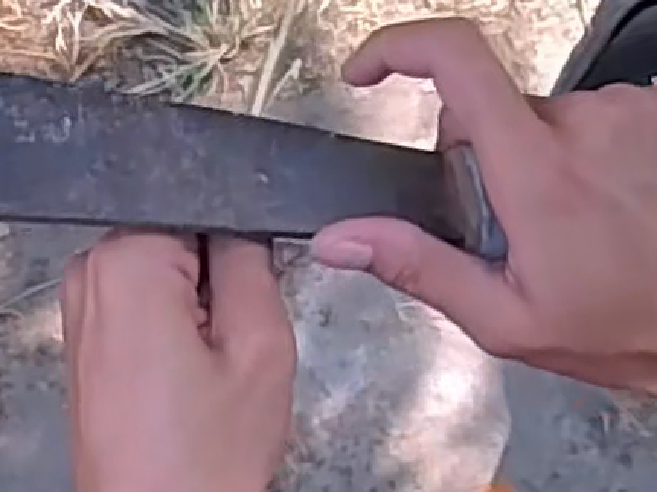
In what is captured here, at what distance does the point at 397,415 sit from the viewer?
2.808 feet

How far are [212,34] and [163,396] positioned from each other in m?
0.549

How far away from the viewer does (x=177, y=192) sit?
1.056ft

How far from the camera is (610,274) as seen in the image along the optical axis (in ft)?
1.091

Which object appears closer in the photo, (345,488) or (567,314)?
(567,314)

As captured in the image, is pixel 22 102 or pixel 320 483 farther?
pixel 320 483

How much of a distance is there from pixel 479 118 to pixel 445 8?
546 millimetres

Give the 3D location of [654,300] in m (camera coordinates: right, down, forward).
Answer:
(0.098, 0.016, 0.337)

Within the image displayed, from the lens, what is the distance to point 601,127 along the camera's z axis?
332 mm

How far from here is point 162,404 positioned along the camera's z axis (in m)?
0.307

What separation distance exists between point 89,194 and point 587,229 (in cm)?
14.7

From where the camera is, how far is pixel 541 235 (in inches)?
13.04

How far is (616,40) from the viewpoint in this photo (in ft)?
2.554

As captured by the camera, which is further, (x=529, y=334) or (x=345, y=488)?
(x=345, y=488)

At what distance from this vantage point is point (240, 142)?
338 mm

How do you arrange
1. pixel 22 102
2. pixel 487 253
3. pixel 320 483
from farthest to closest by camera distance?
pixel 320 483, pixel 487 253, pixel 22 102

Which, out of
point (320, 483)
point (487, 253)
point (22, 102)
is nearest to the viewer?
point (22, 102)

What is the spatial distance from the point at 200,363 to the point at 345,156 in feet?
0.285

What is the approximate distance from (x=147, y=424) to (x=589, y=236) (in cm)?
14.1

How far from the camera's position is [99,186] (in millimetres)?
312

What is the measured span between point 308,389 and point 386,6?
0.306 m

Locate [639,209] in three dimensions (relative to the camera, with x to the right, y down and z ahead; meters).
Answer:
(0.093, -0.011, 0.335)

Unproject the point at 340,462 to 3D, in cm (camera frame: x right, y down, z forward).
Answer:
(0.8, 16.6, 85.4)
